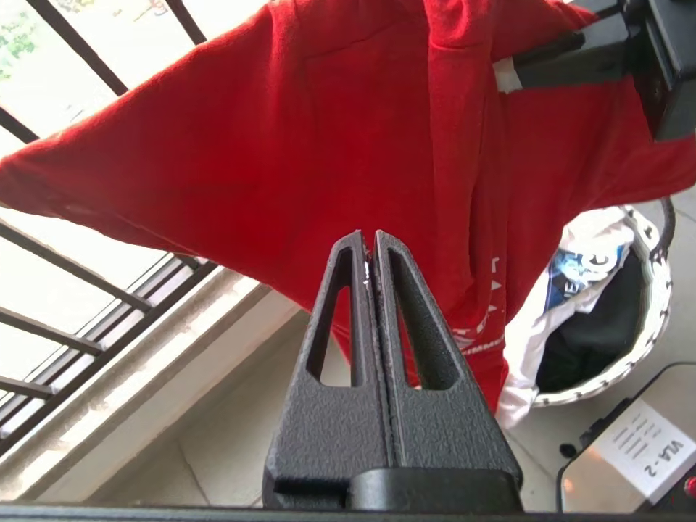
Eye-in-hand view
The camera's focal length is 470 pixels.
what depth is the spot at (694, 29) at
About 23.4 cm.
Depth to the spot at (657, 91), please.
24.5 cm or so.
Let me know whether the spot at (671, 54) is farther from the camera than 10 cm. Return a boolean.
True
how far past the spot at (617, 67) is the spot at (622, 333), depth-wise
by 48.2 cm
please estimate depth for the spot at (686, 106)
The spot at (686, 106) sits about 24.2 cm away.
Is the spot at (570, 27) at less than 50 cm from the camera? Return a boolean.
True
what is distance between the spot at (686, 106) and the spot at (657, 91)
~1.5 cm
